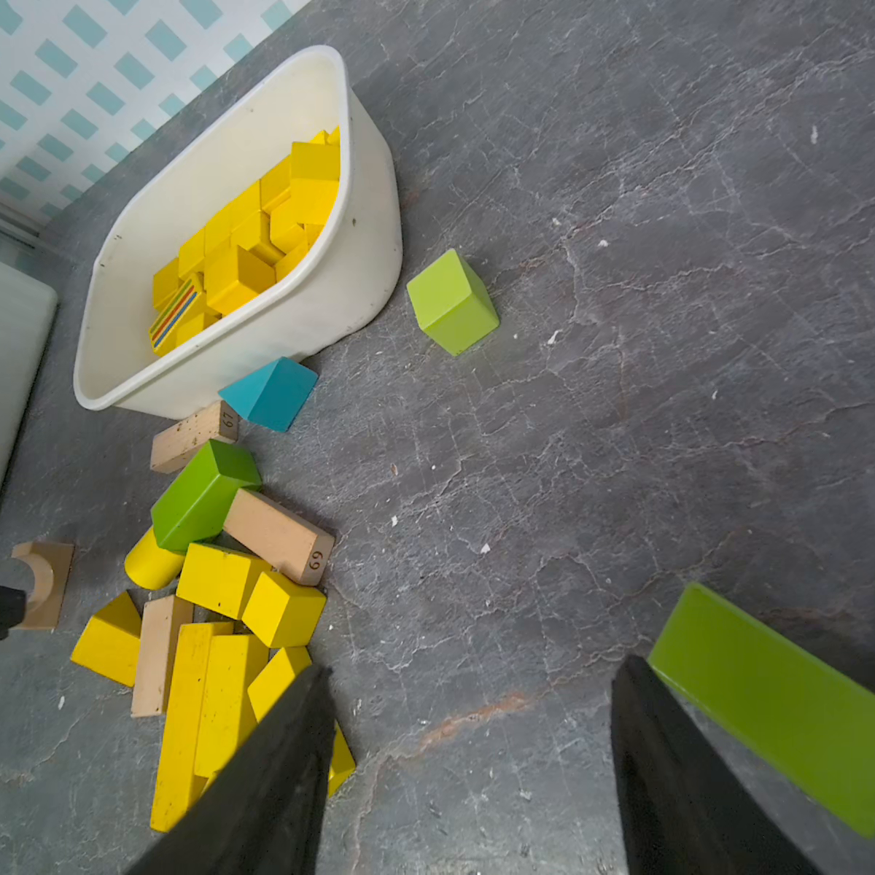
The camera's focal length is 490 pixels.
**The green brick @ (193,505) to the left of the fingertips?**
yes

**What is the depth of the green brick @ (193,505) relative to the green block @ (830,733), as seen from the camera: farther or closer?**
farther

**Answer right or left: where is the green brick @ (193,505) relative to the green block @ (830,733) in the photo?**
left

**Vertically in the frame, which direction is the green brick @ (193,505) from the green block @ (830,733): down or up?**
up

